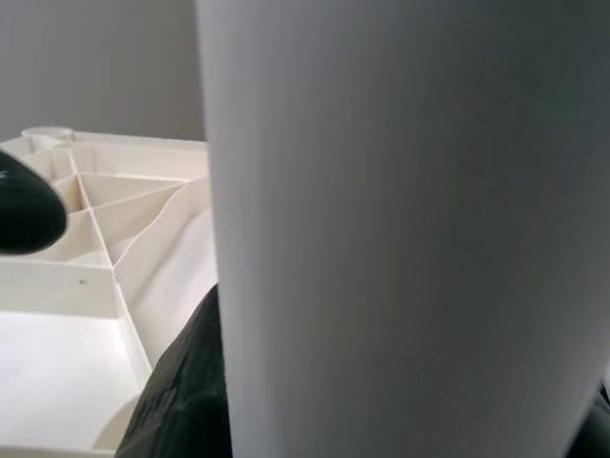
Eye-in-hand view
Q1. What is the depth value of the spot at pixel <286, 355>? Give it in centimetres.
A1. 5.6 cm

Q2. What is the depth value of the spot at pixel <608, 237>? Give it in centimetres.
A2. 4.9 cm

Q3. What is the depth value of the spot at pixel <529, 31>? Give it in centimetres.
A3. 3.9 cm

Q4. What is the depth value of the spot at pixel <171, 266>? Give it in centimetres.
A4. 26.2 cm

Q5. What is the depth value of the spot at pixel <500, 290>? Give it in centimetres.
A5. 4.9 cm

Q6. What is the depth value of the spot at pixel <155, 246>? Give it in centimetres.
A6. 27.3 cm

